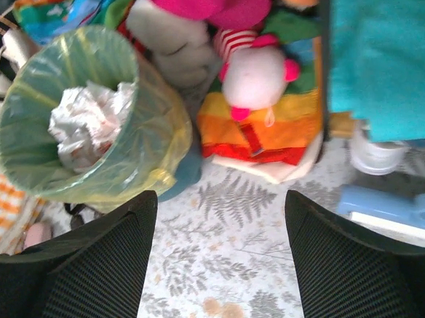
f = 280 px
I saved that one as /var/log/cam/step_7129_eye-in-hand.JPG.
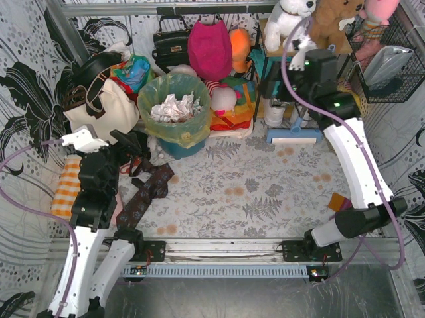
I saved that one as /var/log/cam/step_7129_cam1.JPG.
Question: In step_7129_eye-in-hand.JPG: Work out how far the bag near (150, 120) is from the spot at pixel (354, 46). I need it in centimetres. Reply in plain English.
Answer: The distance of the bag near (150, 120) from the spot at pixel (354, 46) is about 24.3 cm.

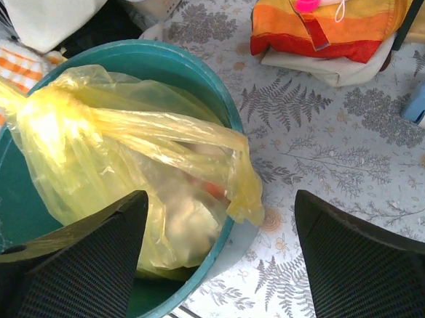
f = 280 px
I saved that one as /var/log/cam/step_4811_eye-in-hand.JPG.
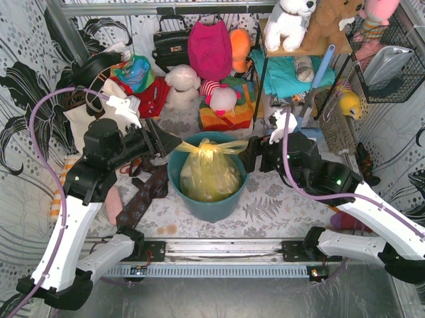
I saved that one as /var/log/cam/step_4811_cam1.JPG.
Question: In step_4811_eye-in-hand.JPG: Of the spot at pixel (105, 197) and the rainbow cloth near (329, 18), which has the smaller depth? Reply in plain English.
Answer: Comparing how far the spot at pixel (105, 197) and the rainbow cloth near (329, 18) are from the camera, the nearer is the spot at pixel (105, 197).

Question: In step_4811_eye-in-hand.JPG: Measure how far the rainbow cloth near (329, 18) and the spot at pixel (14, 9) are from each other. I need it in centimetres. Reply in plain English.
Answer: The distance from the rainbow cloth near (329, 18) to the spot at pixel (14, 9) is 62.3 cm.

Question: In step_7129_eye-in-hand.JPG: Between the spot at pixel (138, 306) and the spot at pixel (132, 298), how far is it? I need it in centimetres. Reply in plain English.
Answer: Taking depth into account, the spot at pixel (132, 298) and the spot at pixel (138, 306) are 1.0 cm apart.

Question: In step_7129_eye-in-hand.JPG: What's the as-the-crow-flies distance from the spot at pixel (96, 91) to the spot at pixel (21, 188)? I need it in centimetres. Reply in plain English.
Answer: The estimated distance from the spot at pixel (21, 188) to the spot at pixel (96, 91) is 17.8 cm.

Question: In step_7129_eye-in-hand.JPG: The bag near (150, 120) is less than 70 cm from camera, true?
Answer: yep

